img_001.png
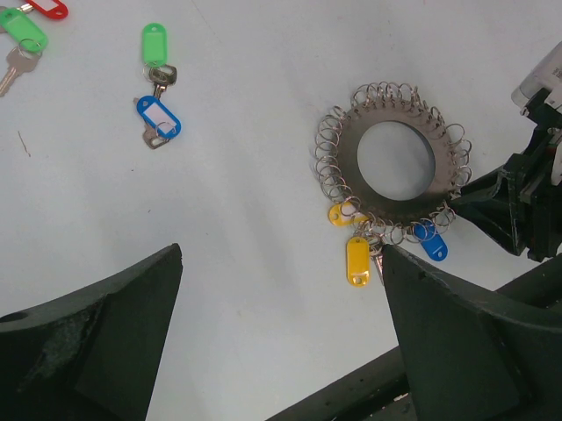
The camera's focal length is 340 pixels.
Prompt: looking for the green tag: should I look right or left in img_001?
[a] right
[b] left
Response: b

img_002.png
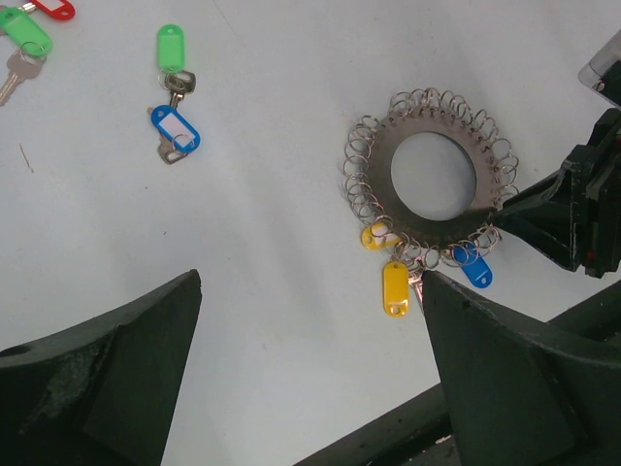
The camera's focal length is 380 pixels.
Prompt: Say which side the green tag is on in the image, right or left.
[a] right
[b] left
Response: b

